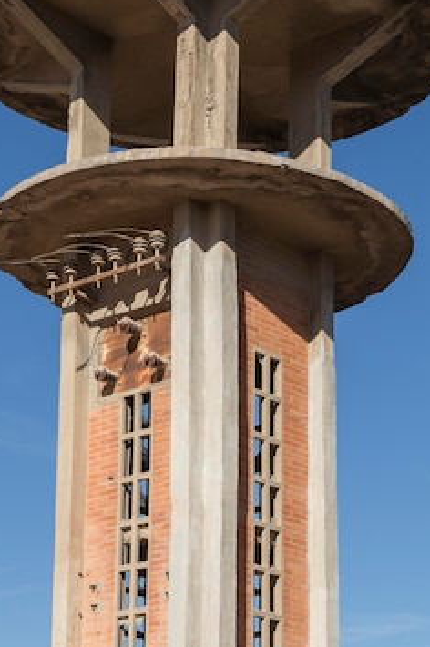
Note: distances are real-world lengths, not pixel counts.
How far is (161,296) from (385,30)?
161 inches

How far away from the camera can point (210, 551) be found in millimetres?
16302

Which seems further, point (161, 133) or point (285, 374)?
point (161, 133)

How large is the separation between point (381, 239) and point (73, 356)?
3.70 meters

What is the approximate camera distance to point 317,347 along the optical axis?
18.6 m

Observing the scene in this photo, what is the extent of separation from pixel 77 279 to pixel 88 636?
394cm

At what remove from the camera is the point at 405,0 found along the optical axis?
18334 mm

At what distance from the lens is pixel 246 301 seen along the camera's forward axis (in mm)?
17846

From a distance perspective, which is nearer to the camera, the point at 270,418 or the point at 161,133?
the point at 270,418

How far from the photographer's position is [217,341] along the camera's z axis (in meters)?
16.9

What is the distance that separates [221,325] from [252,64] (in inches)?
173

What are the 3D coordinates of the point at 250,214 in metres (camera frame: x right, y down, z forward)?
(0.38, -1.18, 17.73)

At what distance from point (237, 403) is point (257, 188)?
2.25 meters

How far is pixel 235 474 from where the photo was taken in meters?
16.8

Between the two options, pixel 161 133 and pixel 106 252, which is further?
pixel 161 133

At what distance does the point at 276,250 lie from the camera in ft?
60.5

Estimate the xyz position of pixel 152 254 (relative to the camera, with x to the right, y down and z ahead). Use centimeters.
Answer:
(-68, -75, 1793)

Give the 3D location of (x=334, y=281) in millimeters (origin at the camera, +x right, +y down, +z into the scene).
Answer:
(1423, -499, 19625)

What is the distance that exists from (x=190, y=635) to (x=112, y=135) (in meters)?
8.01

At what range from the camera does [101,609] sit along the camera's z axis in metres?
17.3

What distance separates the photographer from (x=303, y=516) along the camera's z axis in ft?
59.0
